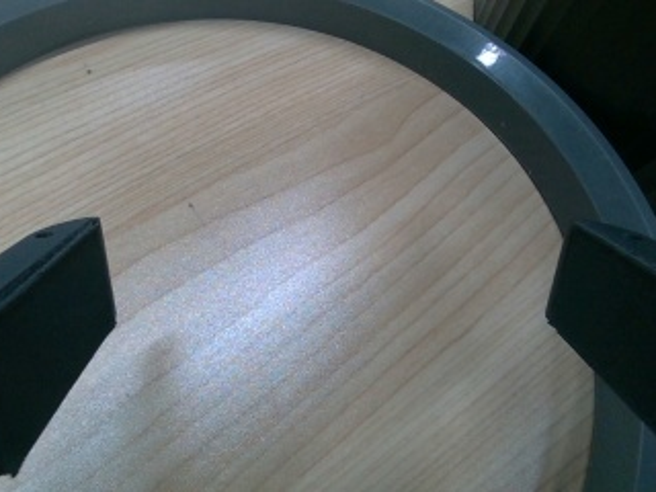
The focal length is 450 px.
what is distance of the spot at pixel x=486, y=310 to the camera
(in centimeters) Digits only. 14.0
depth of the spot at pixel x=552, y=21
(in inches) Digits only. 6.1
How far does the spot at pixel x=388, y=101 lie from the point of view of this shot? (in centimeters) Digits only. 17.3
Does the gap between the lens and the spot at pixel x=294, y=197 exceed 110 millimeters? yes
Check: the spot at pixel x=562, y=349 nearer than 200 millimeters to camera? yes
